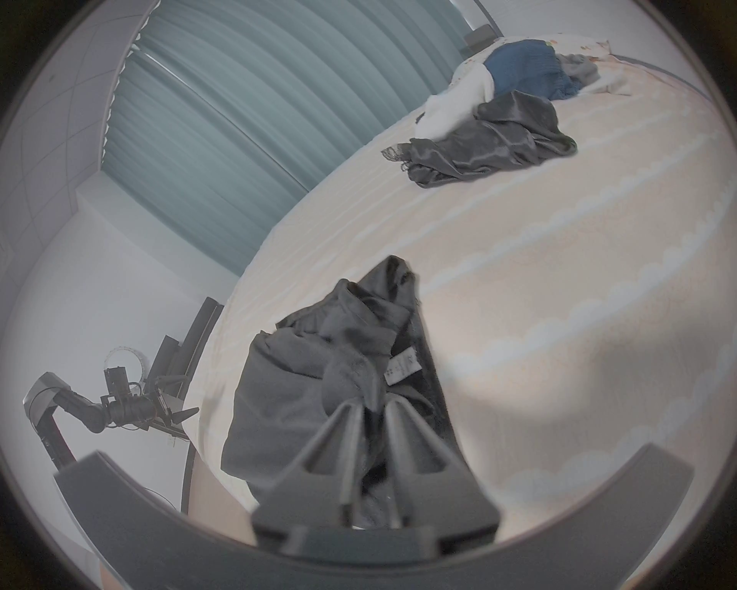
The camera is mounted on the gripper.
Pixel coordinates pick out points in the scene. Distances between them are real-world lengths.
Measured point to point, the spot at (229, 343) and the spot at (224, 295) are 83.7 inches apart.
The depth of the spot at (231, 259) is 84.1 inches.
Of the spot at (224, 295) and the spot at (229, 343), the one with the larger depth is the spot at (224, 295).
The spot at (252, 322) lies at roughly 17.8 inches from the camera.
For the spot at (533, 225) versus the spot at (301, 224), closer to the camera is the spot at (533, 225).
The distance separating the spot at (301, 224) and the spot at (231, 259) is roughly 80.4 inches.
